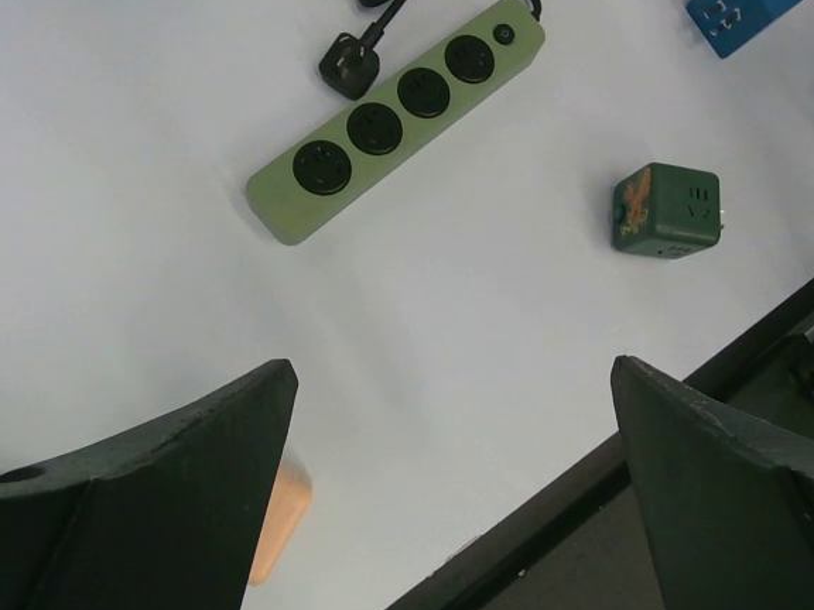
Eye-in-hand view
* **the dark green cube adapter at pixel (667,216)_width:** 75 millimeters
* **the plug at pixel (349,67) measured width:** 36 millimeters
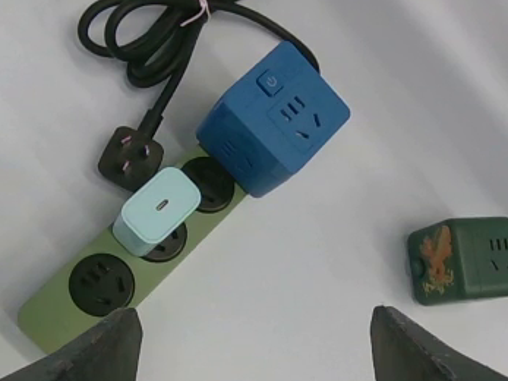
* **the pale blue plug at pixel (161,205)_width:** 28 millimeters
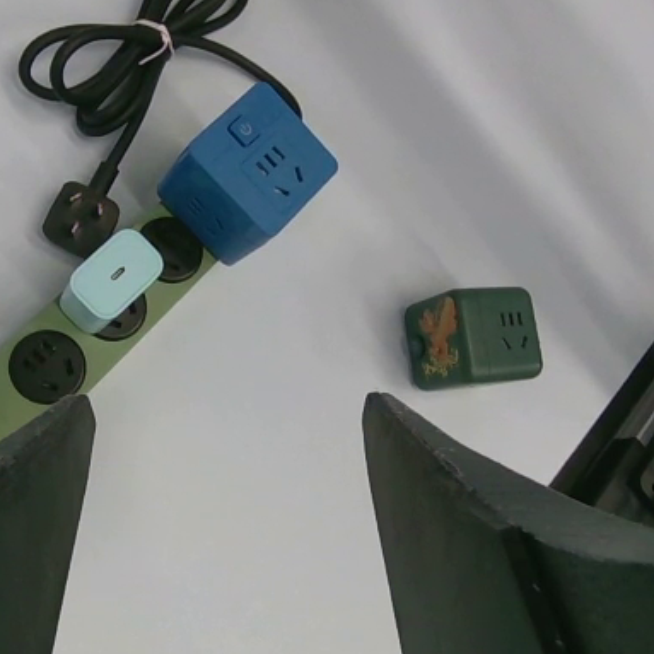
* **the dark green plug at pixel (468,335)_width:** 75 millimeters
